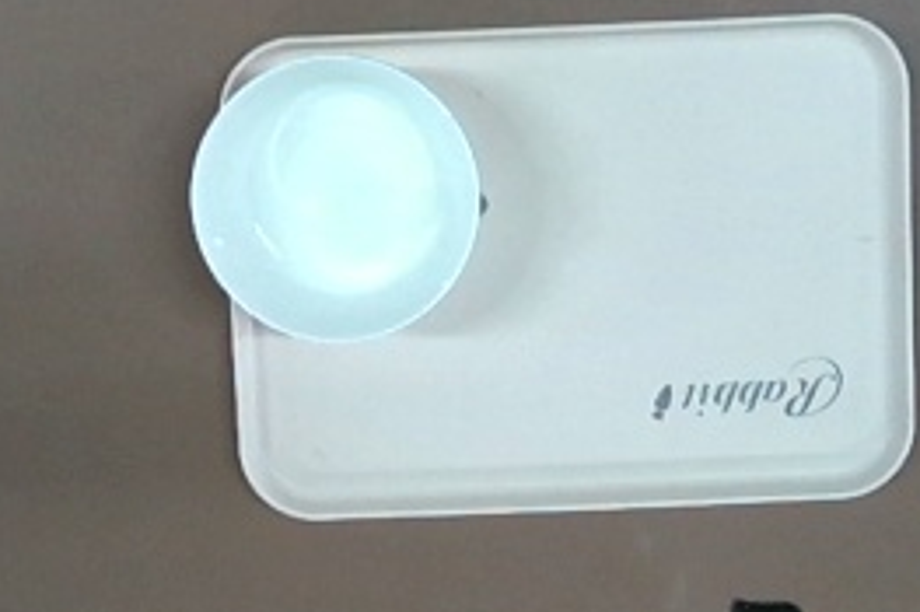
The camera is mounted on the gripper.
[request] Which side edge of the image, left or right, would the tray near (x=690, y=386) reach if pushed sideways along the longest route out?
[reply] left
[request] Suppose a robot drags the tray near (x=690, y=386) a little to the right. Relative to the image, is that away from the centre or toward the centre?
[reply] away from the centre
